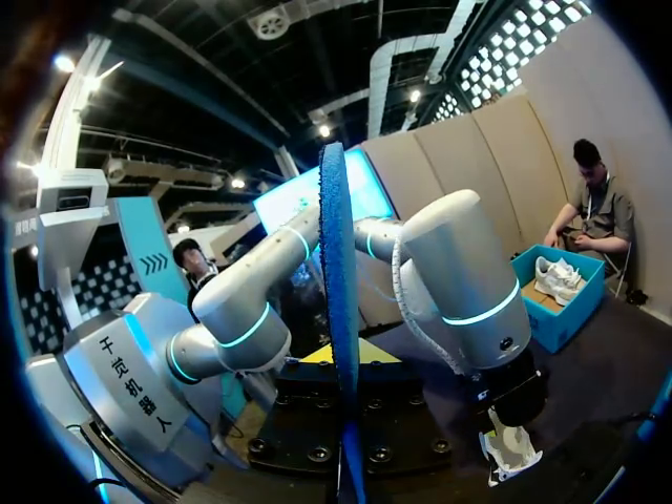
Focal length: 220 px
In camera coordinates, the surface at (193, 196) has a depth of 4.77 metres.
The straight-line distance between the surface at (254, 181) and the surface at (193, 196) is 1.84 metres.
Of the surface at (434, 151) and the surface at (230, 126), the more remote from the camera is the surface at (230, 126).
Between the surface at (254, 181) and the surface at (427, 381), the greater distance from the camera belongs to the surface at (254, 181).
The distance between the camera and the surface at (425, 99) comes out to 4.88 metres.
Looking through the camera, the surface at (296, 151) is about 5.65 metres away.
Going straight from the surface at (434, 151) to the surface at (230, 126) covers 4.37 metres.
